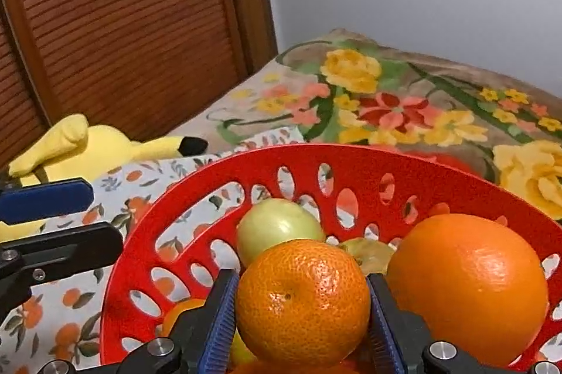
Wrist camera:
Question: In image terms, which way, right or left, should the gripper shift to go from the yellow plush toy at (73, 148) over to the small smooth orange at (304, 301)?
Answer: right

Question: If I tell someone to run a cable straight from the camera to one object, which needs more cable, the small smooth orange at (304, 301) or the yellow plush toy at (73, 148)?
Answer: the yellow plush toy

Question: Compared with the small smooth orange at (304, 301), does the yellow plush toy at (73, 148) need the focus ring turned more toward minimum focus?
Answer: no

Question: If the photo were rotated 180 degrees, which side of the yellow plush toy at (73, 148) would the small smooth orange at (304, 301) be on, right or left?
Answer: left

